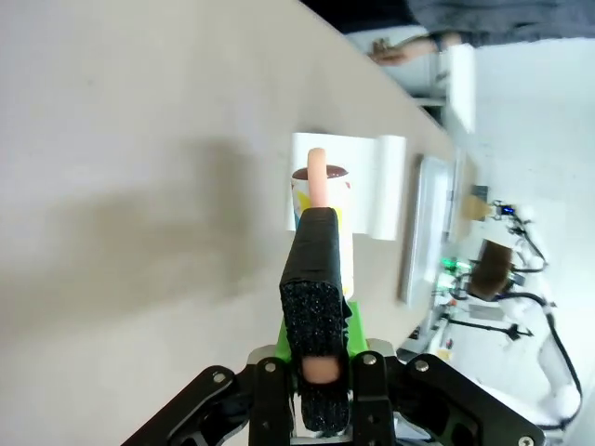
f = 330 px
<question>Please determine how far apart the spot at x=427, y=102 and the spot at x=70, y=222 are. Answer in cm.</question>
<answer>Roughly 157.8 centimetres in a straight line.</answer>
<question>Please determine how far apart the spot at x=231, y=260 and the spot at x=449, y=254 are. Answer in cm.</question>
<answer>Roughly 228.1 centimetres in a straight line.</answer>
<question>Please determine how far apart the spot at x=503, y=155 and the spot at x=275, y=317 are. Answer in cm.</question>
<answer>Roughly 420.7 centimetres in a straight line.</answer>
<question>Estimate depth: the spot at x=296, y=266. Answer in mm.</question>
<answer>113 millimetres from the camera.</answer>
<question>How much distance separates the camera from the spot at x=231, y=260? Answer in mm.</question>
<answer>Maybe 289 millimetres.</answer>
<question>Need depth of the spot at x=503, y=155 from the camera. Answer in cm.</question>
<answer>It's about 355.5 centimetres away.</answer>
